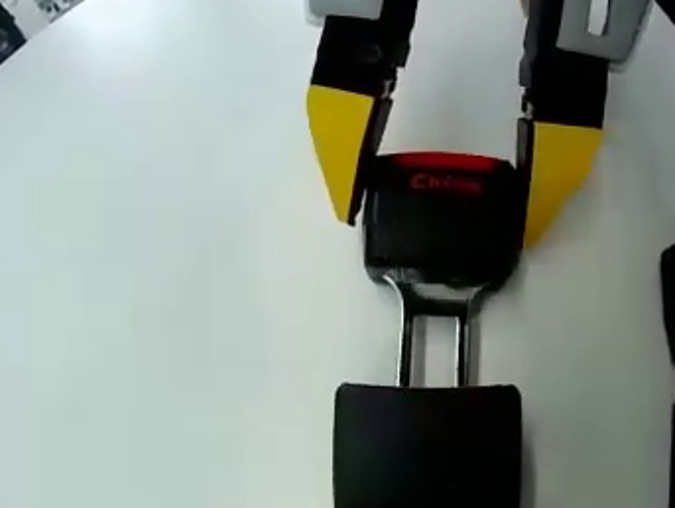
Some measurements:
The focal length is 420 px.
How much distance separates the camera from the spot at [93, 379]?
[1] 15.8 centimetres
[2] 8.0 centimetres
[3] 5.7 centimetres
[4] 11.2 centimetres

[1]

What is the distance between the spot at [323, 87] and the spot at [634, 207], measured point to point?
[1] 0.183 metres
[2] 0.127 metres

[2]

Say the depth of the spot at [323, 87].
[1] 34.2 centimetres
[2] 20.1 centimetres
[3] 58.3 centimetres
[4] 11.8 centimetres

[4]

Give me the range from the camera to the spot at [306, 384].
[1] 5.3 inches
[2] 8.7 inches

[1]

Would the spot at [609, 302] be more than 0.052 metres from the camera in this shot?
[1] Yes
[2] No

[1]

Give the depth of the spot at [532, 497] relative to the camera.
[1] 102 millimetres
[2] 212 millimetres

[1]

